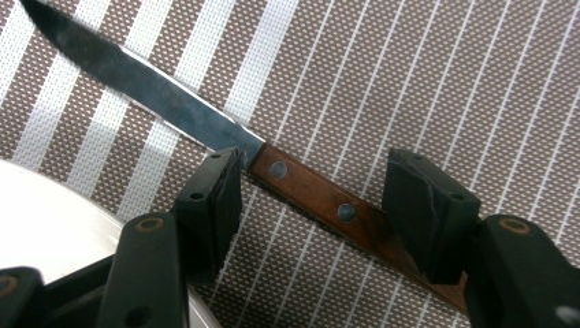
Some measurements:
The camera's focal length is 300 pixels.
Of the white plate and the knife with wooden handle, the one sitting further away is the knife with wooden handle.
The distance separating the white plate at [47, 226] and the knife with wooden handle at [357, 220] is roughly 3.6 inches.
